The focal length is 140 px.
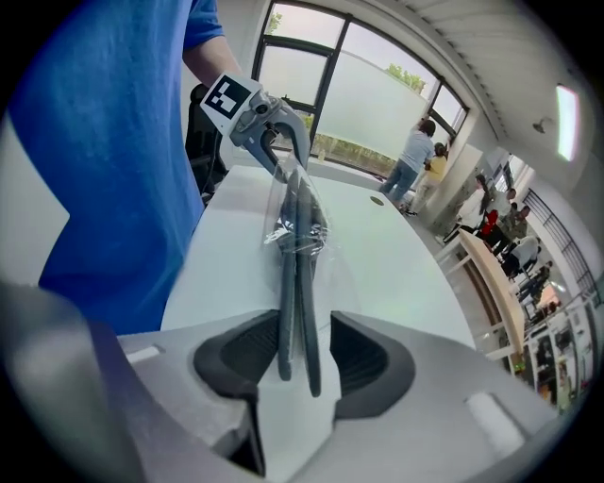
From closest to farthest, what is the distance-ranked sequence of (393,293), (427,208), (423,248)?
1. (393,293)
2. (423,248)
3. (427,208)

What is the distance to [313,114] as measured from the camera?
156.0 centimetres

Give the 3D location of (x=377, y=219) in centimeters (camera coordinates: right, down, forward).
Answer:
(21.3, -6.1, 38.4)

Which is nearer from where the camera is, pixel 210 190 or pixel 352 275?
pixel 352 275

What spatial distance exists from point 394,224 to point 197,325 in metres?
0.505

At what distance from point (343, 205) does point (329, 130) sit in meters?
2.059

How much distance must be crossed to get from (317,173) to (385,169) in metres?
1.342

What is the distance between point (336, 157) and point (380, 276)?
2.372m

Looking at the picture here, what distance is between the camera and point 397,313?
19.9 cm

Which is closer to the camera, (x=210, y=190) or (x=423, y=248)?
(x=423, y=248)

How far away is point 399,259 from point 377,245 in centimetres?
6.5

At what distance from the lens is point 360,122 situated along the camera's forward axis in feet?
5.414

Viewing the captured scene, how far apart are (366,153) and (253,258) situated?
8.541 feet

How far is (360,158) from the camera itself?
2.109m

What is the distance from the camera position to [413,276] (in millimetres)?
265

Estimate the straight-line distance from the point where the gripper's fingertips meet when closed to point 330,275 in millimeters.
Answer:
124

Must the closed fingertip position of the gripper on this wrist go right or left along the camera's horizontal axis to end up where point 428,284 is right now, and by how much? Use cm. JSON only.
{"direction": "right", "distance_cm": 30.0}

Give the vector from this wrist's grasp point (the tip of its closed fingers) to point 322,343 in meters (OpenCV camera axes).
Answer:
(0.030, 0.073, 0.043)

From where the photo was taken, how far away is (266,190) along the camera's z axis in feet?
1.116

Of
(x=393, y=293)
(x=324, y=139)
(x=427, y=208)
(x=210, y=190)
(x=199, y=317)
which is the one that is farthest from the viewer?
(x=427, y=208)

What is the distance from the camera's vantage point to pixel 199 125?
77.5 cm

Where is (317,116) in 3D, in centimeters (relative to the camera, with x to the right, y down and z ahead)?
(18.8, -167.2, 154.9)

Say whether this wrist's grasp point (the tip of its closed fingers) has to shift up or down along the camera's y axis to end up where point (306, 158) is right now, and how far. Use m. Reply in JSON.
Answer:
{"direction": "up", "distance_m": 0.188}

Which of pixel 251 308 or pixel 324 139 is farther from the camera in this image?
pixel 324 139

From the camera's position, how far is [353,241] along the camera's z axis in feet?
0.957

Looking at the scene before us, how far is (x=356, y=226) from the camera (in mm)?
332

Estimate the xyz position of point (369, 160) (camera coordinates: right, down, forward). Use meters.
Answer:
(1.133, -1.372, 2.129)
